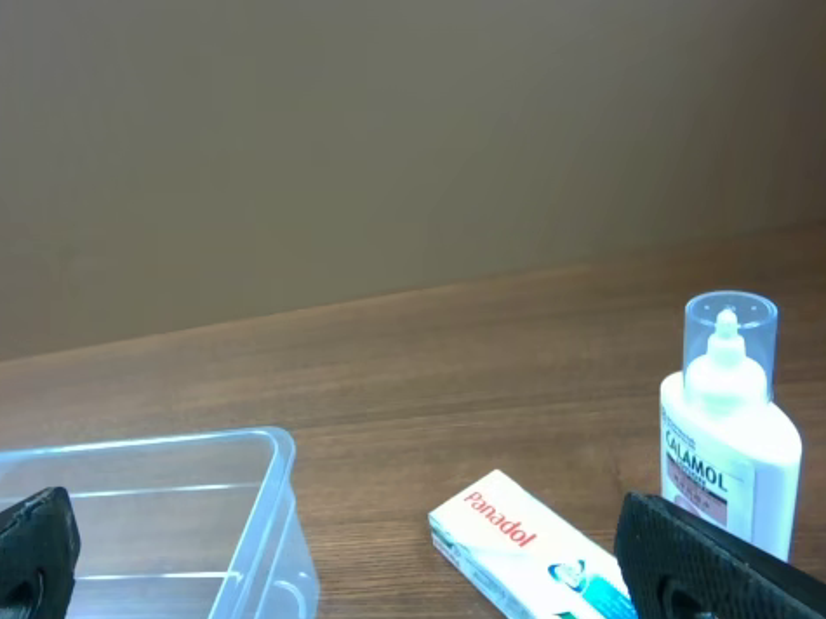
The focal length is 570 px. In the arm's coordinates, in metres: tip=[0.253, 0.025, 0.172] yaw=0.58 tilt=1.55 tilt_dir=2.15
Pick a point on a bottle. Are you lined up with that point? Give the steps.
Bottle: pixel (732, 449)
Spot straight below the gripper: below the image
Offset right in the image ≈ 0.121 m
Offset up in the image ≈ 0.099 m
Image right, in the arm's axes = (cos(yaw), sin(yaw)) = (cos(0.58), sin(0.58)) = (0.836, 0.548)
Image up, in the arm's axes = (-sin(yaw), cos(yaw)) = (-0.548, 0.836)
Move = offset right * image right + offset up * image up = 0.121 * (0.836, 0.548) + 0.099 * (-0.548, 0.836) = (0.047, 0.149) m
New position = tip + move = (0.253, 0.025) + (0.047, 0.149) = (0.300, 0.174) m
Distance to move = sqrt(0.047^2 + 0.149^2) = 0.156 m
Lined up (within 0.02 m)? 0.156 >= 0.02, so no
